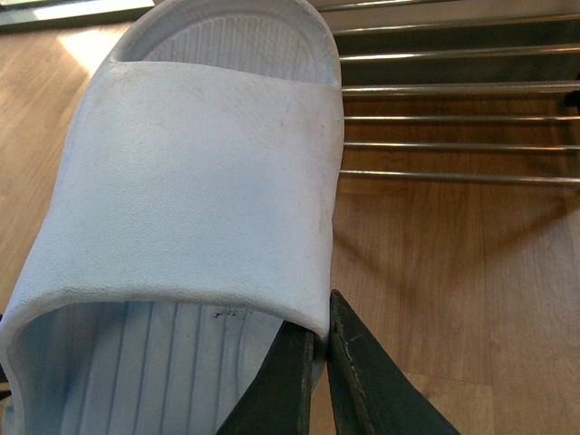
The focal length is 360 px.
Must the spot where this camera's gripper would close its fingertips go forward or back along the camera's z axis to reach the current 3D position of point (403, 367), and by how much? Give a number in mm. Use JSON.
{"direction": "forward", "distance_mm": 331}

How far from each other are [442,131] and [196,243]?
586 millimetres

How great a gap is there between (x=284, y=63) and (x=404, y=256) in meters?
0.412

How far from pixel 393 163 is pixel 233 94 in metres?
0.508

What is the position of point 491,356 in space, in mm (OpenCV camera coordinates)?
(235, 157, 418)

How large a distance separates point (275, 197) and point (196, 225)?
0.80 inches

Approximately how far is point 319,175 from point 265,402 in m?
0.062

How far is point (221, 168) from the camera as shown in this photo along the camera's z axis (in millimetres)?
88

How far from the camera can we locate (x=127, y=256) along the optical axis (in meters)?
0.075

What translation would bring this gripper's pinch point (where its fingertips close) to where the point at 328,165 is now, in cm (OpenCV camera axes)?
(0.4, -4.0, 1.0)

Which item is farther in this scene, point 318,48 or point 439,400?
point 439,400

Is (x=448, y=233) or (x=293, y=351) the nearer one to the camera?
(x=293, y=351)

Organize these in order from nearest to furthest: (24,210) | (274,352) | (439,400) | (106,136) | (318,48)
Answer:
(274,352) < (106,136) < (318,48) < (439,400) < (24,210)

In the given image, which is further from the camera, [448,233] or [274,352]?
[448,233]

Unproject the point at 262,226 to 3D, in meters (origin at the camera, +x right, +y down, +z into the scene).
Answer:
(-0.006, 0.001, 0.083)

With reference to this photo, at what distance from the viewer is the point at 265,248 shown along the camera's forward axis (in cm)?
8.0

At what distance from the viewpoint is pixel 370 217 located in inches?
20.93

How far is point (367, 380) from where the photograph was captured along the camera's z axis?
0.066 m

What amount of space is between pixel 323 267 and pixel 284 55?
8.4 cm

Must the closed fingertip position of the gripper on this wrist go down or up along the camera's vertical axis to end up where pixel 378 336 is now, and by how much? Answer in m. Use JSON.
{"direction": "down", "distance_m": 0.123}

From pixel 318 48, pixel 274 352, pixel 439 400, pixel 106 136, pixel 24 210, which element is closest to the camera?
pixel 274 352

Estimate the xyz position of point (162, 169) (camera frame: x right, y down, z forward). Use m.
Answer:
(-0.030, -0.013, 0.086)

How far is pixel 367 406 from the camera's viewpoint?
61 mm

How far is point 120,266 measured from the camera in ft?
0.241

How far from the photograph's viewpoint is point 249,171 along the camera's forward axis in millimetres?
90

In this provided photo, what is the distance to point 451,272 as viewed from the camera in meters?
0.473

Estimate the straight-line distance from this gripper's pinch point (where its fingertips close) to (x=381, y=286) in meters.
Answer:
0.404
